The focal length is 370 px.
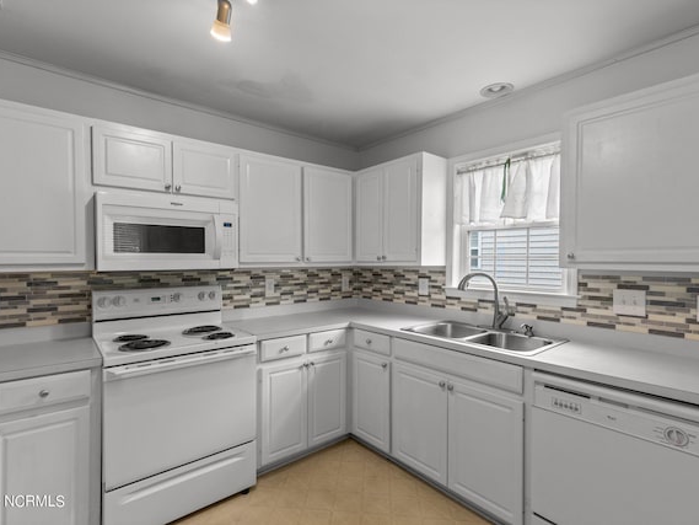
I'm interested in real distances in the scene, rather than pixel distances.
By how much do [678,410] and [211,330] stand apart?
2351 mm

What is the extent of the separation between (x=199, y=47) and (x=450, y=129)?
1849 mm

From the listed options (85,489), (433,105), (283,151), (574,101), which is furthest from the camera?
(283,151)

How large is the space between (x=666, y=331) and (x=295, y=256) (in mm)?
2274

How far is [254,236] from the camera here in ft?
8.68

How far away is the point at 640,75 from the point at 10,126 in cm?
321

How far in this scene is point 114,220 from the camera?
6.62 ft

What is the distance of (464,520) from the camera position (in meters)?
1.98

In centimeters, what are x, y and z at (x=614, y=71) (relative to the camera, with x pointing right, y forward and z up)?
(147, 207, 106)

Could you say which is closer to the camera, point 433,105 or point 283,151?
point 433,105

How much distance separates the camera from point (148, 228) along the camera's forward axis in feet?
7.02

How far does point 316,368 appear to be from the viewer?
8.55 feet

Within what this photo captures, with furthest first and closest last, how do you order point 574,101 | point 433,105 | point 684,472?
point 433,105, point 574,101, point 684,472

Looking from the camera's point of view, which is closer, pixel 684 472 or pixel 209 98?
pixel 684 472

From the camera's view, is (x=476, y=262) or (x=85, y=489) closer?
(x=85, y=489)

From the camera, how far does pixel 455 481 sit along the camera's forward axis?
211 centimetres

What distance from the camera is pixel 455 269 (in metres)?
2.90

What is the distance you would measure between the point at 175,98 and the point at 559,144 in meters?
2.56

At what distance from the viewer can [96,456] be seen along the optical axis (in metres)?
1.78

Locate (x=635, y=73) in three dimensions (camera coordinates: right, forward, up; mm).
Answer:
(1535, 2002, 1015)

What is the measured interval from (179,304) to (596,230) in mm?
2493

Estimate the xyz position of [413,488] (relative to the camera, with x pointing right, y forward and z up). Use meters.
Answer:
(0.39, 2.26, -1.38)

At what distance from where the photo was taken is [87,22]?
1.75m
